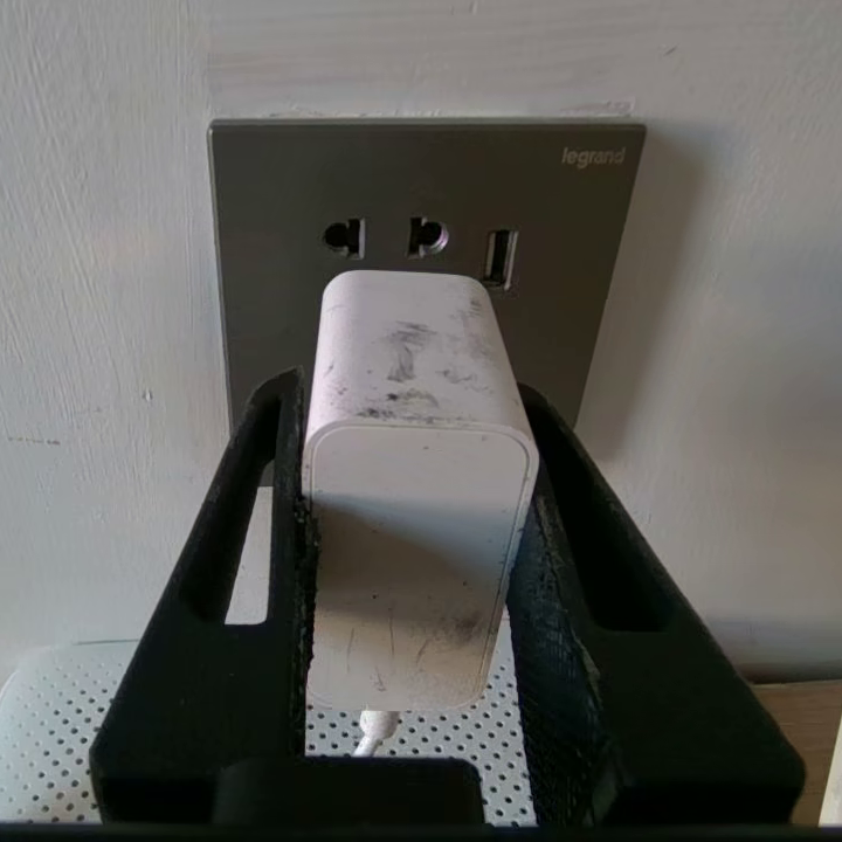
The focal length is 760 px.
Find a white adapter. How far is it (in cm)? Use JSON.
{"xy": [418, 460], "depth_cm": 9.4}
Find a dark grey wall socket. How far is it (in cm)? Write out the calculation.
Location: (485, 200)
Edges: (220, 271), (612, 267)
Apparent size = sqrt((612 - 220)^2 + (271 - 267)^2) = 392 px
Physical size: about 8.6 cm
Distance from the camera = focal length * physical size / apparent size = 760 * 8.6 / 392 = 16.7 cm
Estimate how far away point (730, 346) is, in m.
0.189
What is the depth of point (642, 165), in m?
0.162
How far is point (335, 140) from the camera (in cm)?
15.1
